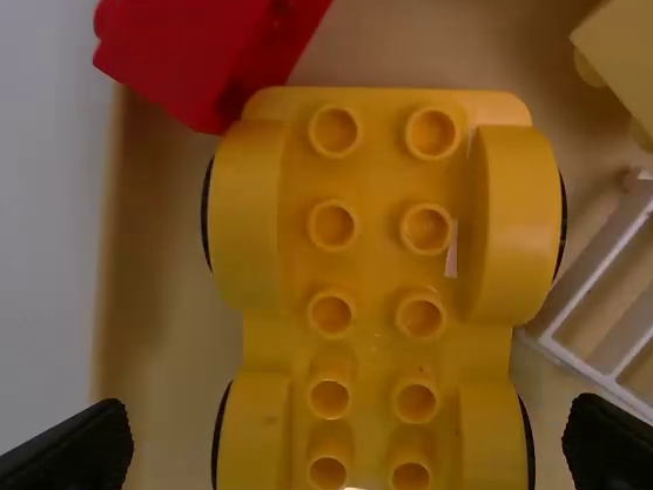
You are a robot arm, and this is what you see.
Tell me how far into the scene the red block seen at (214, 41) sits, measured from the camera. That's 7.2 cm.
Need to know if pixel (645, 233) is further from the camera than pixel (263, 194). yes
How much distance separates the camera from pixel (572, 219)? Looks like 9.9 cm.
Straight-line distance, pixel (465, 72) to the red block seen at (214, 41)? Just about 5.3 cm.
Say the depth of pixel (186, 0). 7.1 cm or so.
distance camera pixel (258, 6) It's 7.0 cm away.
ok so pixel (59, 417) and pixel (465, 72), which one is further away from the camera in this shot Pixel (59, 417) is the farther one.
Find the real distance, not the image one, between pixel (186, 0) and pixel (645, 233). Best guess: 10.1 cm.
